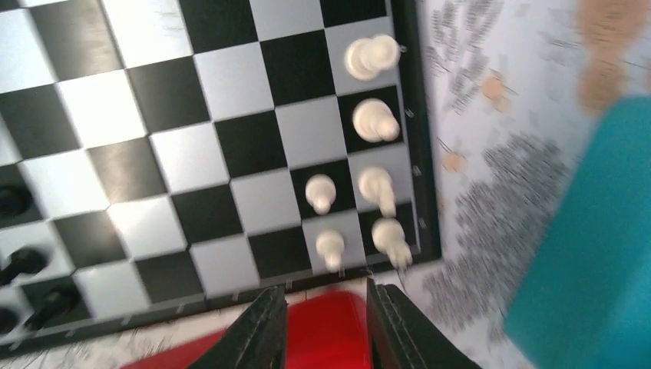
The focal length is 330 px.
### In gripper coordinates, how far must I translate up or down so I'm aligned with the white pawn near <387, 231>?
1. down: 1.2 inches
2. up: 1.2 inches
1

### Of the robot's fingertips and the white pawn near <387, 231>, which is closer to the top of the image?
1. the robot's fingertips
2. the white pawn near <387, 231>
2

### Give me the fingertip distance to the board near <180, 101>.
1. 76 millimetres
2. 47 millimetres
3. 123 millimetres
3

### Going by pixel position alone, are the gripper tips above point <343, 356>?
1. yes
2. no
1

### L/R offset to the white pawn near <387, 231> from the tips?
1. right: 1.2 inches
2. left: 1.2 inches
1

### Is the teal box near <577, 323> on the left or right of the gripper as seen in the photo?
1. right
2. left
1

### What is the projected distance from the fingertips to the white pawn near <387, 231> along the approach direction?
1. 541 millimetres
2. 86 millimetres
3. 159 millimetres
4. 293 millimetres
2

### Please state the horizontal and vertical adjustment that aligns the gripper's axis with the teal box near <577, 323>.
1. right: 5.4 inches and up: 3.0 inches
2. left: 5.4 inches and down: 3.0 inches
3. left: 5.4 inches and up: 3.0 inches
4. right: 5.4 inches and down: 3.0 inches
4

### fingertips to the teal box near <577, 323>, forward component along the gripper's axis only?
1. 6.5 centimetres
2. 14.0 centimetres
1

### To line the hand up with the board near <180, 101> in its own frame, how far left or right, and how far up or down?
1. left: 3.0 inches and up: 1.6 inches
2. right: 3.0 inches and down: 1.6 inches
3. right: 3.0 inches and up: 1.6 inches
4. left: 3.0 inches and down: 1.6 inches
1

